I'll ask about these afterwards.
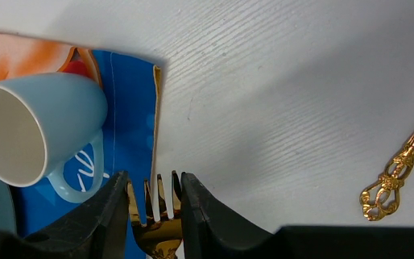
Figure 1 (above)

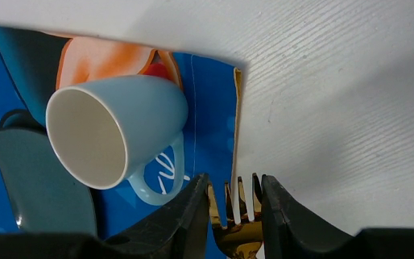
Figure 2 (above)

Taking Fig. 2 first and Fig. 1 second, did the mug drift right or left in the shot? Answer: left
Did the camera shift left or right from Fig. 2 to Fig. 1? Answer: right
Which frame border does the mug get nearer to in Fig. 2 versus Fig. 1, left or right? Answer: right
